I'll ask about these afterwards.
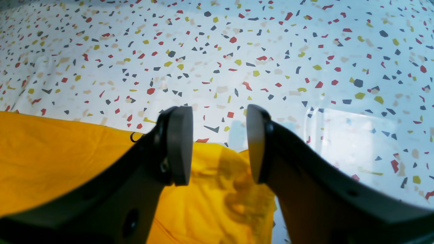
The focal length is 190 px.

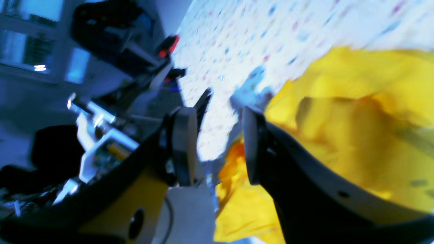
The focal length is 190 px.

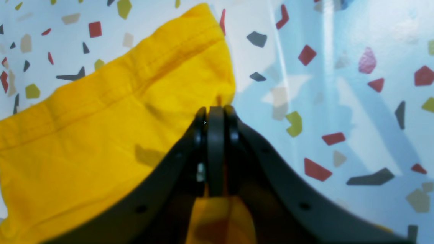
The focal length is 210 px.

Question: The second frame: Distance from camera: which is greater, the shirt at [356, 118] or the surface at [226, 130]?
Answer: the surface at [226, 130]

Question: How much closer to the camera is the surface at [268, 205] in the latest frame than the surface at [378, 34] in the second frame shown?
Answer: 131 mm

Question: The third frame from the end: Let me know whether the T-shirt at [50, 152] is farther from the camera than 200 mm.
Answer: yes

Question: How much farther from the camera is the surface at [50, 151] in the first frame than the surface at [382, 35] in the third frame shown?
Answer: 188 mm

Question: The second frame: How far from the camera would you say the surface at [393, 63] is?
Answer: 186 mm

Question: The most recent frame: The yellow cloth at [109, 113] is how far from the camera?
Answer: 135 mm

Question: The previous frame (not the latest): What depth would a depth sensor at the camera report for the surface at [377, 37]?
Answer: 200 mm

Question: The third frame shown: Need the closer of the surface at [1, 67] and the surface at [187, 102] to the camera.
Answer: the surface at [187, 102]

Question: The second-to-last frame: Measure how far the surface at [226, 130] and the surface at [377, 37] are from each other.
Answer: 253 mm

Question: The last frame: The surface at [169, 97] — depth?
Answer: 124 mm

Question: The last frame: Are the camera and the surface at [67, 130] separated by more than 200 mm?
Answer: no

